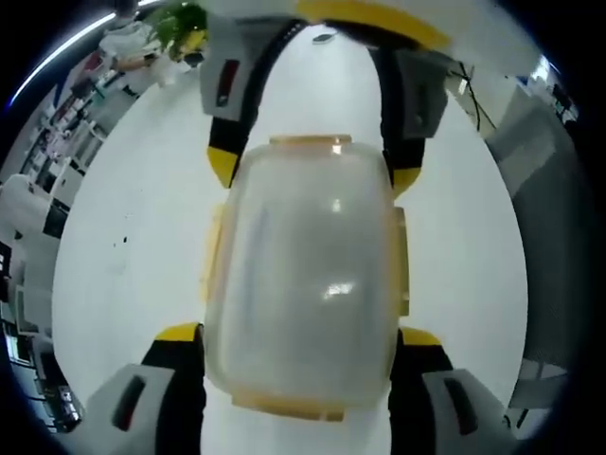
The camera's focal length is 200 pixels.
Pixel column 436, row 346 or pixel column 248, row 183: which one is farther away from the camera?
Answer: Pixel column 248, row 183
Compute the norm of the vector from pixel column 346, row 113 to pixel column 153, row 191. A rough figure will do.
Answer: 32 cm
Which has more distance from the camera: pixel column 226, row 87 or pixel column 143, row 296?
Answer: Pixel column 143, row 296
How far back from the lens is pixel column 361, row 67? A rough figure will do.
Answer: 31 cm
